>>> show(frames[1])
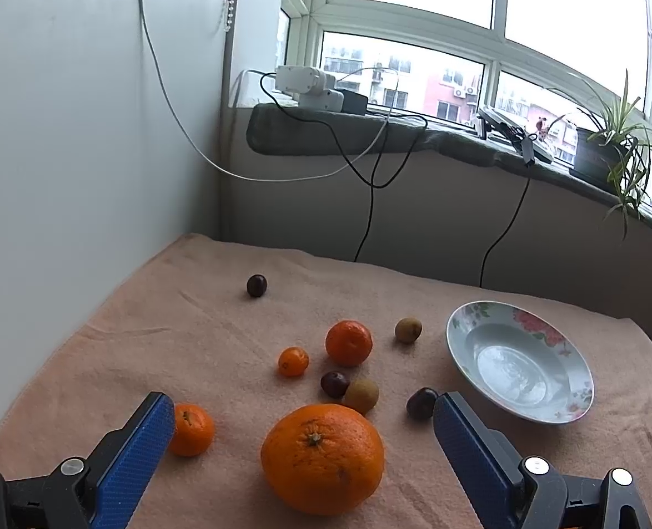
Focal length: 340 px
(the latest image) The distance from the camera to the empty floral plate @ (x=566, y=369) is 11.5 inches.
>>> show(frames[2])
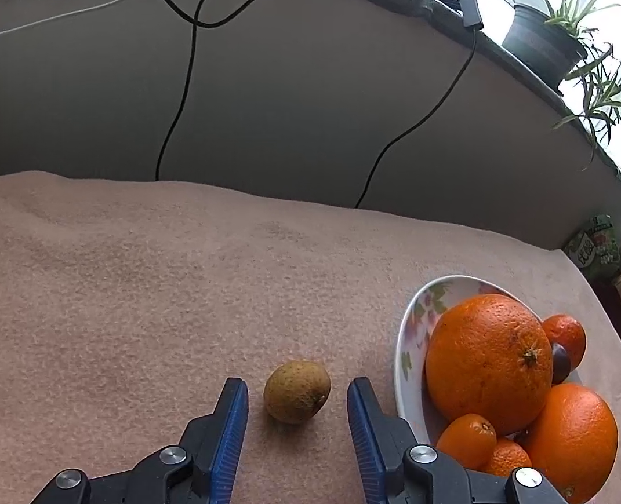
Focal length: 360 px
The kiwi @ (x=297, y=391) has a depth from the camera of 5.0 inches.
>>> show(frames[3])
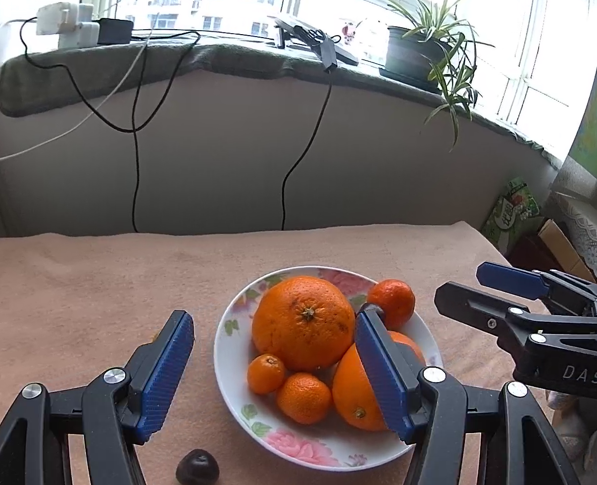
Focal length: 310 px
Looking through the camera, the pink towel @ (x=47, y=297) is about 8.0 inches away.
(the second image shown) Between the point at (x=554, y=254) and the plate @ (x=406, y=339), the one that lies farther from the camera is the point at (x=554, y=254).
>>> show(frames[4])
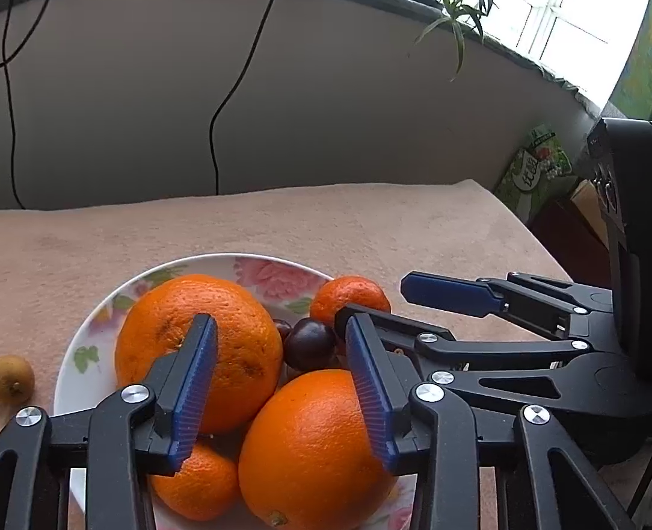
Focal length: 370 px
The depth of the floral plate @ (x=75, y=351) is 5.4 inches.
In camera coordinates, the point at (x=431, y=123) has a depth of 21.7 inches.
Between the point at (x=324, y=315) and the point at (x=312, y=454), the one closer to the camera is the point at (x=312, y=454).
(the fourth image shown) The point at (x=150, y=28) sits 10.5 inches from the camera.
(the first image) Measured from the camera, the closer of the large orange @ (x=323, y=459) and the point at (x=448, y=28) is the large orange @ (x=323, y=459).
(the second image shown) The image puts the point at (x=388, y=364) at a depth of 7.0 inches.
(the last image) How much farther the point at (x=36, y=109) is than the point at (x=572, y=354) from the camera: 6.0 inches.
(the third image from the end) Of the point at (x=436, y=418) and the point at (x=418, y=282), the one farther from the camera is the point at (x=418, y=282).
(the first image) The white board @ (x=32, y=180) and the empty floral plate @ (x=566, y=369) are 20.9 inches apart.
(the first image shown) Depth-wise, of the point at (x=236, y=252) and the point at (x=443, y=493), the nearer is the point at (x=443, y=493).
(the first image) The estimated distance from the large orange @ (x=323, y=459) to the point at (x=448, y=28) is 53.3 inches.
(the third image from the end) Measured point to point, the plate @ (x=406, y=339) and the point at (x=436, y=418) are 1.7 inches apart.
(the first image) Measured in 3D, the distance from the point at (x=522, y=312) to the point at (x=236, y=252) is 14.8 inches.
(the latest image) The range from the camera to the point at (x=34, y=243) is 7.6 inches.
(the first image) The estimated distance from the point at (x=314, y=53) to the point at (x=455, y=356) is 47.7 inches.
